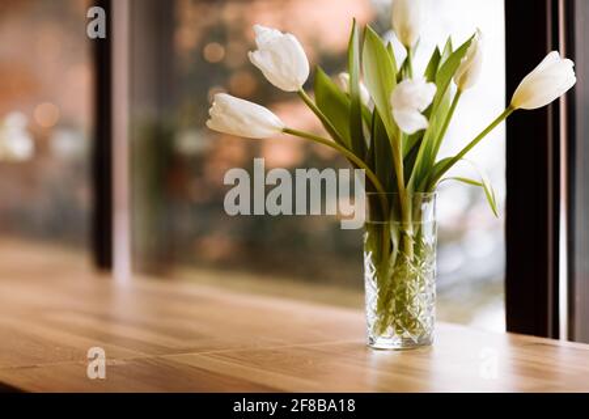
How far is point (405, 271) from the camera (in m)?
1.127
